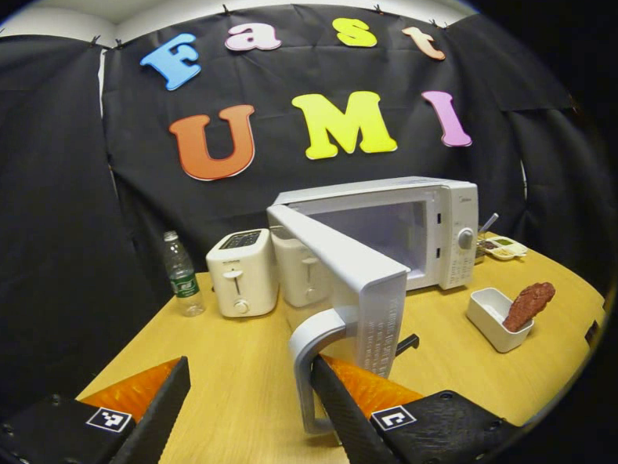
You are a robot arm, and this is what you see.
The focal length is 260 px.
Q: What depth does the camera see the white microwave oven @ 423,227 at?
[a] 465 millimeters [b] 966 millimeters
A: a
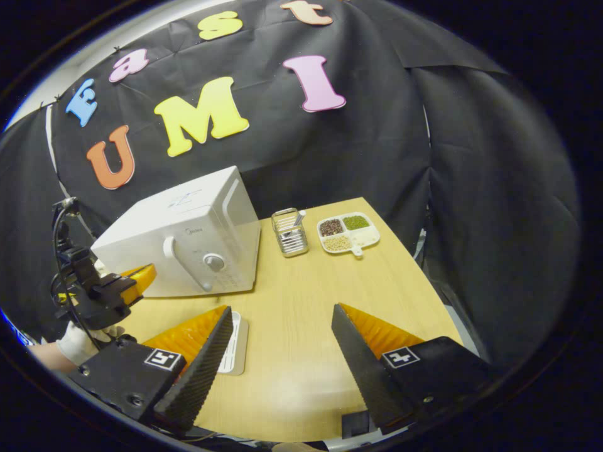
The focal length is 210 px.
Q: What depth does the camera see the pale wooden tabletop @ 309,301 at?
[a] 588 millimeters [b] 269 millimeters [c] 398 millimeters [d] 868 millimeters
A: c
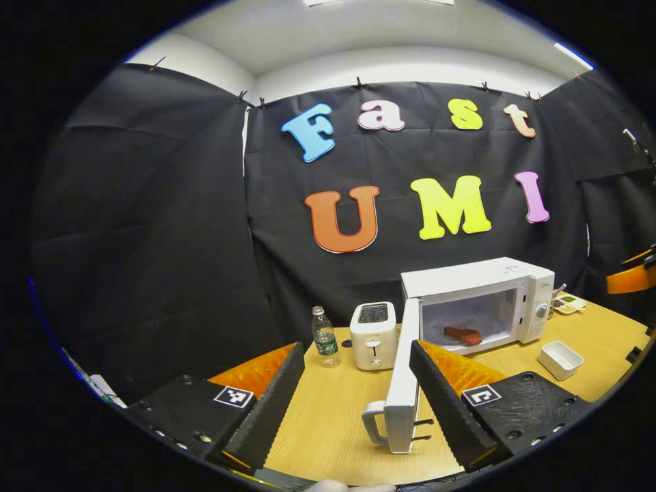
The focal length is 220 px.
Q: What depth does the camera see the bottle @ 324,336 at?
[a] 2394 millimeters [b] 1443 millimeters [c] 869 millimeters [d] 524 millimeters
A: d
